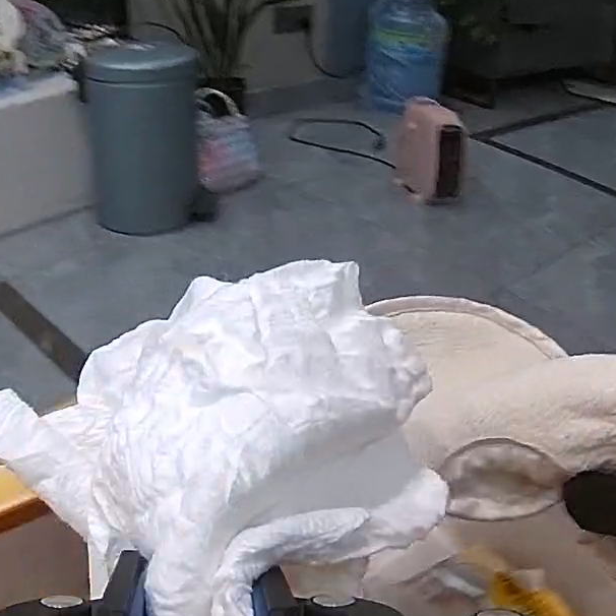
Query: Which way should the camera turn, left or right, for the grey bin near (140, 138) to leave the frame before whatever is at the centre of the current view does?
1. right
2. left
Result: 1
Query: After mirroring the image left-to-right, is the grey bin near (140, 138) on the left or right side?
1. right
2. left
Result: 1
